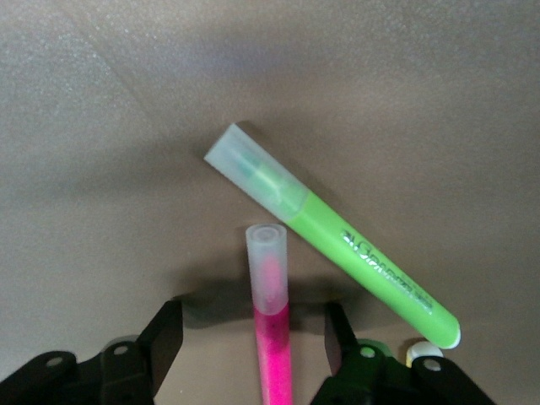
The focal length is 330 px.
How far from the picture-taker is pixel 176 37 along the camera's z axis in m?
0.100

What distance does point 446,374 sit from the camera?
0.098 m

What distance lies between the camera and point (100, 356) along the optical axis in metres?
0.113

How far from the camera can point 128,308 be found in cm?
16.0

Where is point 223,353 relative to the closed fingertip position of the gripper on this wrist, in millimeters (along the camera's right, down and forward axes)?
(-16, 17, 9)

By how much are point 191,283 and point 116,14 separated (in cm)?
10.8

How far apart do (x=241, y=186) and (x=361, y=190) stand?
4.5cm

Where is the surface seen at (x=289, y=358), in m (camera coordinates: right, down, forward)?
(0.009, 0.076, 0.162)

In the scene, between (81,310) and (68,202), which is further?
(81,310)

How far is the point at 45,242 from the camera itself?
14.2cm

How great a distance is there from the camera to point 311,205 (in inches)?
4.76

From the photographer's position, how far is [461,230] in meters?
0.131

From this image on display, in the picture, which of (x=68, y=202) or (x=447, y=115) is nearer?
(x=447, y=115)

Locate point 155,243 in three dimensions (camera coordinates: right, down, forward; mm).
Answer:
(-50, 16, 140)

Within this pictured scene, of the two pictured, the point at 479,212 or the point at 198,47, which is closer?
the point at 198,47

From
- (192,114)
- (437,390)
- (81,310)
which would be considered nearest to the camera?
(437,390)

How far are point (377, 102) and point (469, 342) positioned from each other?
5.17 inches

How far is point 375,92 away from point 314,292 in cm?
9.0

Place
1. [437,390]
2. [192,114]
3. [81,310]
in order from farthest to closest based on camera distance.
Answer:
[81,310] > [192,114] > [437,390]

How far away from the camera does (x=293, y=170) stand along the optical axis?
12.1 cm

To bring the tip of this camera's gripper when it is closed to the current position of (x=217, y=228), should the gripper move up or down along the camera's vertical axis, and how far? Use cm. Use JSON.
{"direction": "up", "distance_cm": 5.3}

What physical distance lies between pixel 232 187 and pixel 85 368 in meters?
0.080

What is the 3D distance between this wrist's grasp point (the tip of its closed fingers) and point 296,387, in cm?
5.2

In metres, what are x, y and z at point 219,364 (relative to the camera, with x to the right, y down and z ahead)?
(-0.029, 0.086, 0.178)

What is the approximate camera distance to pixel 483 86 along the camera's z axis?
10.4cm

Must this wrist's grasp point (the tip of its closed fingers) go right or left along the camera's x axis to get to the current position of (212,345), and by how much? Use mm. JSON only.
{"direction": "left", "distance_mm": 21}

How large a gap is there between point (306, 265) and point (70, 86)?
0.112 metres
